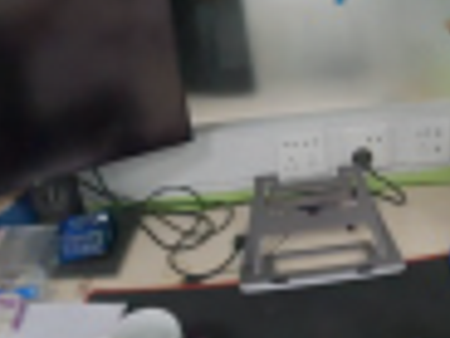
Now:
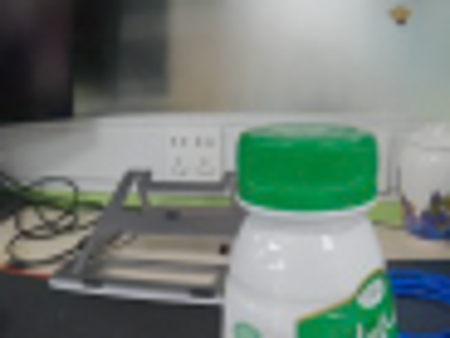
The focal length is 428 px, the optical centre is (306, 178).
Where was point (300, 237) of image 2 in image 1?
out of view
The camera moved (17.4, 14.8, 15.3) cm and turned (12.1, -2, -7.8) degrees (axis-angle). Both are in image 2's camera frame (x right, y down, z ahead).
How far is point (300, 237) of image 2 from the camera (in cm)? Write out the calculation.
Same point in image 1: out of view, so can't triangulate
Depth by eye ≈ 9.6 cm
